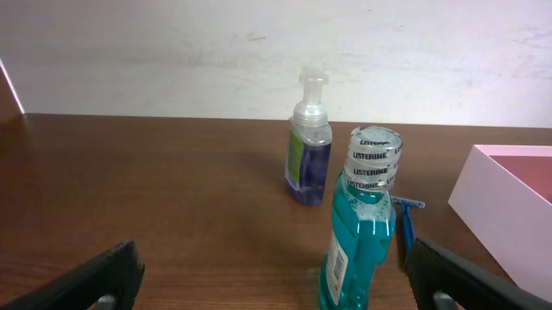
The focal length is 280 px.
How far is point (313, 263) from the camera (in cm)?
29.9
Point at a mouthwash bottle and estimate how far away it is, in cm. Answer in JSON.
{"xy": [363, 211], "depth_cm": 17.4}
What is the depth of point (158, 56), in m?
0.568
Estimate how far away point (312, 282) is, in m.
0.278
